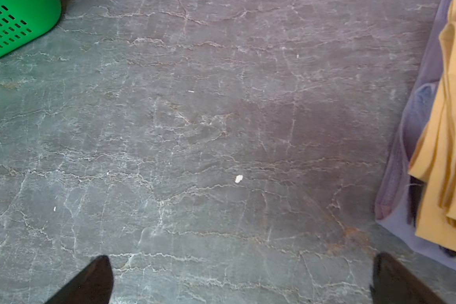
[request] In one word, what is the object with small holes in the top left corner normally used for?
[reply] Storage
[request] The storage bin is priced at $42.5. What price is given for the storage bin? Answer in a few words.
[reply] It is $42.5.
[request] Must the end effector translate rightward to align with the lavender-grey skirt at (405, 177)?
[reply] Yes.
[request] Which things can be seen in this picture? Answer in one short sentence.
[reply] There is a green plastic basket, some yellowish-tan and lavender-grey cloth, a small white speck and two dark gripper tips on a dark grey veined surface.
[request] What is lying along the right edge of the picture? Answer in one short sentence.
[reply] It is a pile of cloth, with yellowish-tan fabric on top of lavender-grey fabric.
